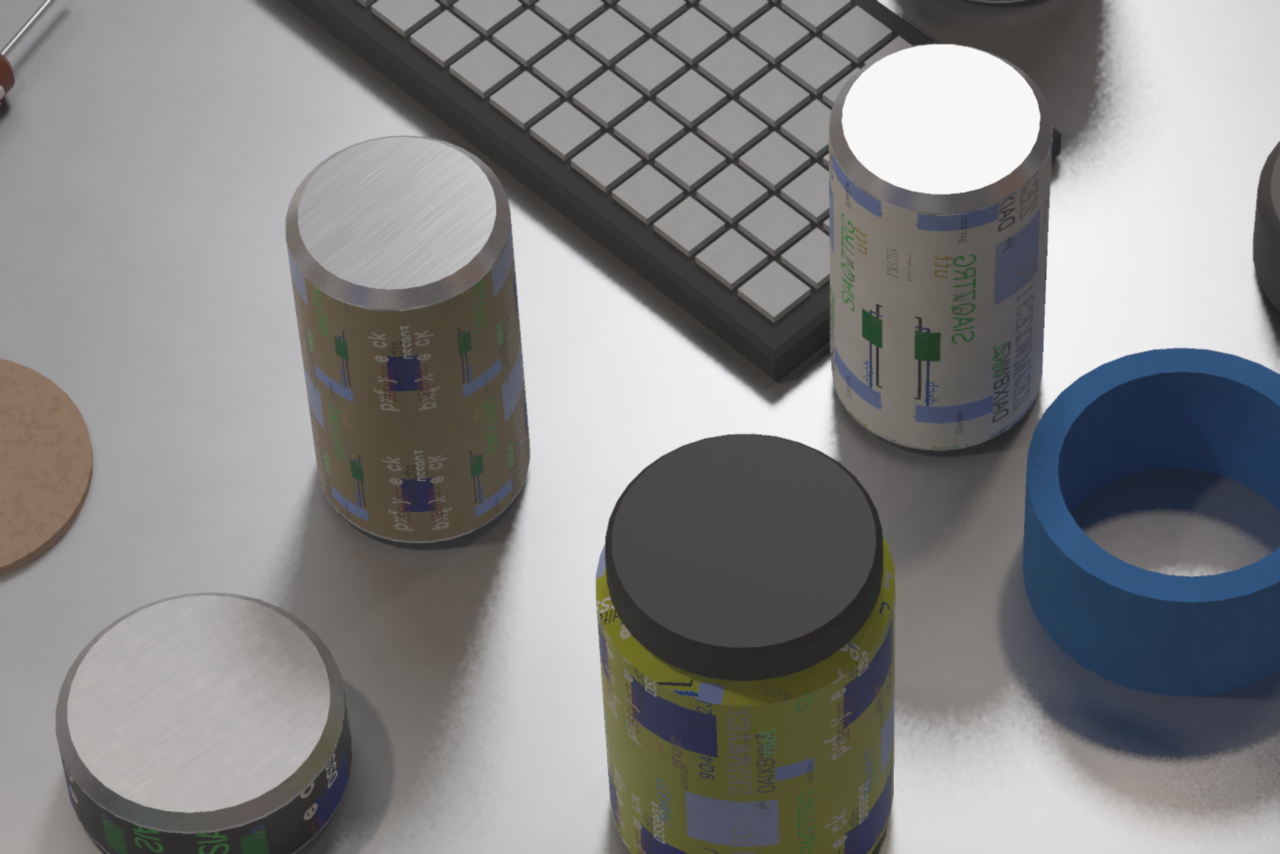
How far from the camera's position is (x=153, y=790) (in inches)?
60.05

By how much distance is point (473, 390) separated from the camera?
1565 mm

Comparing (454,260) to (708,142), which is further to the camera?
(708,142)

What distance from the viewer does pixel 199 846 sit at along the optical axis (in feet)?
5.010

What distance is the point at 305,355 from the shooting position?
1.574 meters

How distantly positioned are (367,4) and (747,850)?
1.209 feet

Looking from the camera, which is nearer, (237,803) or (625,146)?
(237,803)

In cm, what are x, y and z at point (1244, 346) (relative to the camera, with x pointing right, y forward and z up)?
(18.9, 165.5, 2.5)

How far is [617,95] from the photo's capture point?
5.596 ft

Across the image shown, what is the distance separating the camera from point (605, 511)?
162.5cm

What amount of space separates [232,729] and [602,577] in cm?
13.4

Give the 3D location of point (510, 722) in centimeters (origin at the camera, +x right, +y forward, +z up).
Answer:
(-3.9, 157.8, -8.8)

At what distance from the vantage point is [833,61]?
171.1cm

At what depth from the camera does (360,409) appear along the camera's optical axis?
1567 millimetres

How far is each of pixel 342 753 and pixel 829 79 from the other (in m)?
0.301

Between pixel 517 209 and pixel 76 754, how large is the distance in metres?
0.265

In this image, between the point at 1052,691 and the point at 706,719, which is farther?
the point at 1052,691
